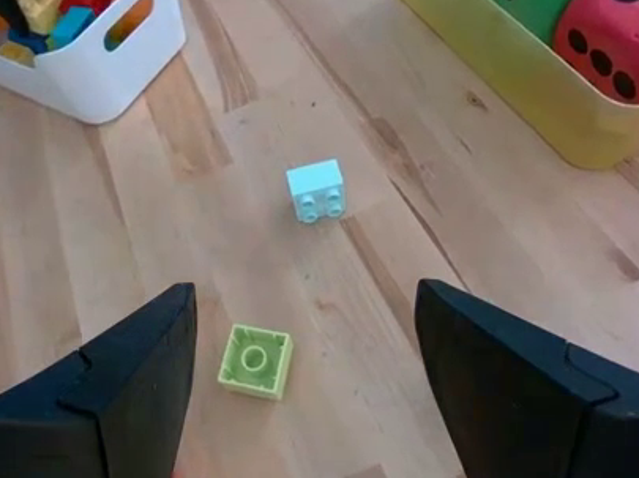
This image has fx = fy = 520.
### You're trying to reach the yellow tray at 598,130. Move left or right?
right

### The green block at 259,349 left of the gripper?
yes

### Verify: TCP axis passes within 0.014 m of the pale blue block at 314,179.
no

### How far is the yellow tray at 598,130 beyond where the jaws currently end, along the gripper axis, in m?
0.185 m

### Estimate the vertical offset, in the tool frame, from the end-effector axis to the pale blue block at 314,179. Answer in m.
down by 0.029 m

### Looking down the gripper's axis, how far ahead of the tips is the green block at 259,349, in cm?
13.6 cm

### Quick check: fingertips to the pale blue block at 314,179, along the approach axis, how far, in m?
0.205 m

